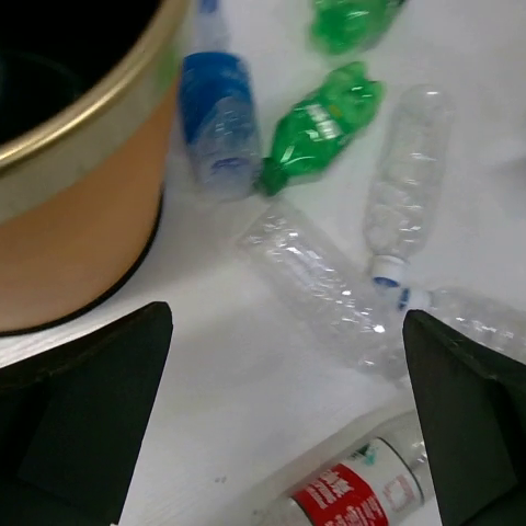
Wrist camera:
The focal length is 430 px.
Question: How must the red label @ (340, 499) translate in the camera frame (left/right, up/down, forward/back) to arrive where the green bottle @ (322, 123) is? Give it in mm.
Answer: 11 millimeters left, then 302 millimeters up, then 57 millimeters forward.

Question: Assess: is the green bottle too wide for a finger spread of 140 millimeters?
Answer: Nope.

